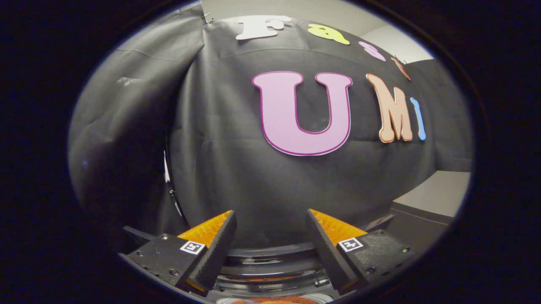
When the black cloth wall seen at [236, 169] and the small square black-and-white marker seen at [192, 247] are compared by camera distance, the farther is the black cloth wall.
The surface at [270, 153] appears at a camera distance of 382 millimeters.
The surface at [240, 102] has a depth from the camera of 367 millimeters.
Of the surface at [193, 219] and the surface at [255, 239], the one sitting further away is the surface at [255, 239].
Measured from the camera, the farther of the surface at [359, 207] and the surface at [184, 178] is the surface at [359, 207].
